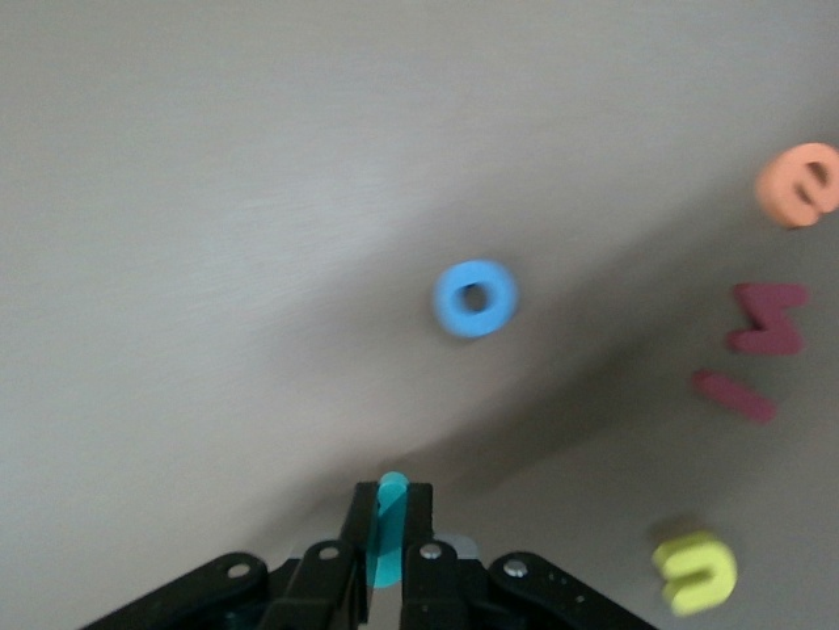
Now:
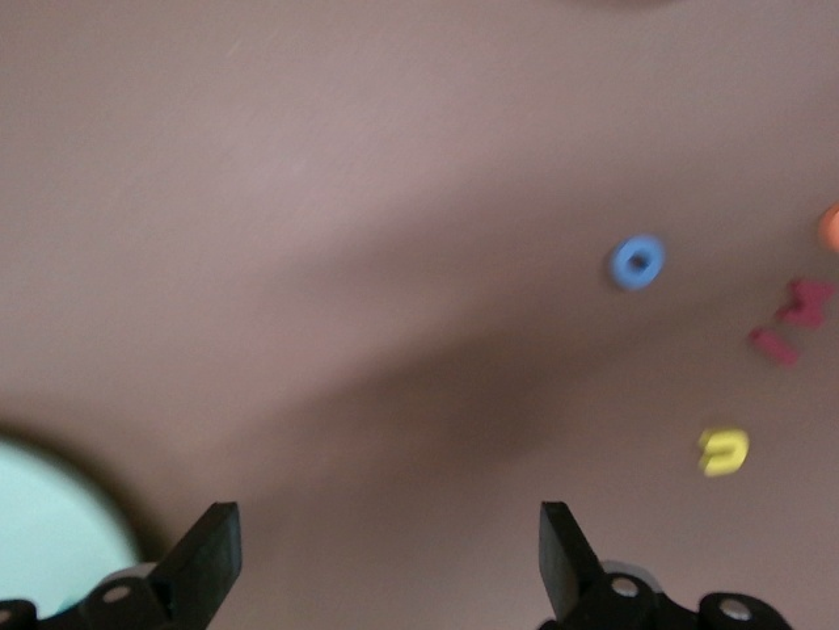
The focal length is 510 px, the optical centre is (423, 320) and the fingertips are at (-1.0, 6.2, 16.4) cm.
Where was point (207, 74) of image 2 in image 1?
out of view
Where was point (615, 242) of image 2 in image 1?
[432, 278]
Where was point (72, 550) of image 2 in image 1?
out of view
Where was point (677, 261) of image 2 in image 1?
[537, 286]
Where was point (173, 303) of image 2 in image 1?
out of view
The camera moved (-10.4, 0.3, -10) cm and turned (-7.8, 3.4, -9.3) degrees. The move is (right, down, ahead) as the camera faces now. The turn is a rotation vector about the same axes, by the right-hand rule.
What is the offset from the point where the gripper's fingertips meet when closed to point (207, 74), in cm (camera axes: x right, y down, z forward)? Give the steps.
Match in image 1: out of view, so can't triangulate
Estimated depth: about 23.8 cm
Right of the camera: about -10.2 cm
Down from the camera: about -11.6 cm
From the fingertips = (right, down, depth) - fingertips = (-10.2, -11.6, 23.8) - (-1.0, 6.2, 16.4) = (-9.2, -17.8, 7.4) cm
Between the fingers? no
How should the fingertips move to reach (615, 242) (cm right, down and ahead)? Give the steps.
Match in image 1: (432, 278)
Lens distortion: small
Corrected for the turn = (432, 278) rotated by (7.8, -3.4, 9.3) degrees = (414, 207)
Disparity in x = 414 - 615 = -201 px
Pixels from centre = 414 - 423 = -9 px
Depth = (focal length * move right - pixels from centre * move ahead) / disparity = (510 * (-10.4) - (-9) * (-10)) / (-201) = (-5304 - 90) / (-201) = -5394 / (-201) = 26.8 cm
Right of the camera = (x - centre x) * depth / focal length = (615 - 423) * 26.8 / 510 = 10.1 cm
Down from the camera = (y - centre y) * depth / focal length = (242 - 320) * 26.8 / 510 = -4.1 cm
From the fingertips = (right, down, depth) - fingertips = (10.1, -4.1, 26.8) - (-1.0, 6.2, 16.4) = (11.1, -10.3, 10.4) cm
Between the fingers? no
